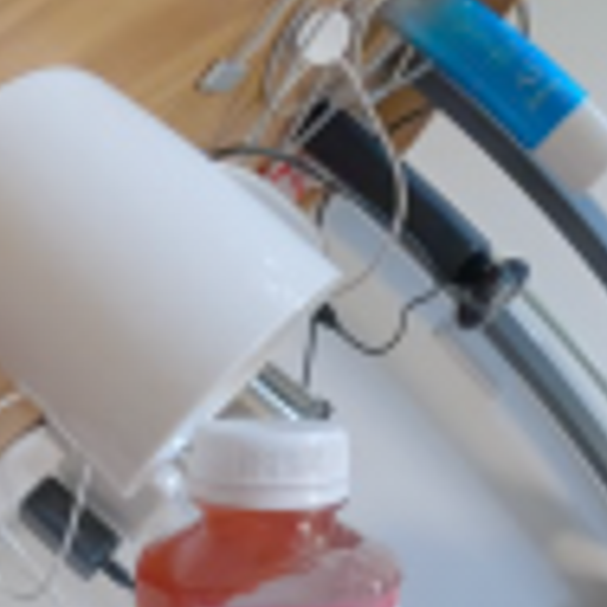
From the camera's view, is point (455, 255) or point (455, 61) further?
point (455, 255)

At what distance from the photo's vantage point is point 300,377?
1.450 ft

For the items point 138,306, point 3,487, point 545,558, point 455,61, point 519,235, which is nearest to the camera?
point 138,306

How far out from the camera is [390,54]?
0.29 meters

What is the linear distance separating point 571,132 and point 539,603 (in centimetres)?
43.4

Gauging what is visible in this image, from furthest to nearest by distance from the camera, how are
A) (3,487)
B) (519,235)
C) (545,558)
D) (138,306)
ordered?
(519,235), (545,558), (3,487), (138,306)

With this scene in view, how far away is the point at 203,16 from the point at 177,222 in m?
0.09

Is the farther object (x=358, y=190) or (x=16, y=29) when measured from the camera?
(x=358, y=190)

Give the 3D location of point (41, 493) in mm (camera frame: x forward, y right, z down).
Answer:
(310, -163, 111)

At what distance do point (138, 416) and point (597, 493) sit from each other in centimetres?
53.0

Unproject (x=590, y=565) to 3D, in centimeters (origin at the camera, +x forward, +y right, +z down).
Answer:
(46.8, 29.6, 23.9)

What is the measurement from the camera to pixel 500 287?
0.945 feet

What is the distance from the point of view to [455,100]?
0.31 m

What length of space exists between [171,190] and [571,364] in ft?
1.52

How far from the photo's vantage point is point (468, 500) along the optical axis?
460mm

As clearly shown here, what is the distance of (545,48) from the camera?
627 millimetres

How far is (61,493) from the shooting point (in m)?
0.31

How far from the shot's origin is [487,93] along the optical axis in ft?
0.76

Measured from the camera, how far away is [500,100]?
0.23m

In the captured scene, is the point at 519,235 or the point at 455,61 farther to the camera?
the point at 519,235

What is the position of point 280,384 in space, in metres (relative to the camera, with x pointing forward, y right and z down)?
(0.319, -0.013, 0.045)

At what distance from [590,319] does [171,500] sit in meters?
0.43

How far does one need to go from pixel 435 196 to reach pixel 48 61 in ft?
0.73
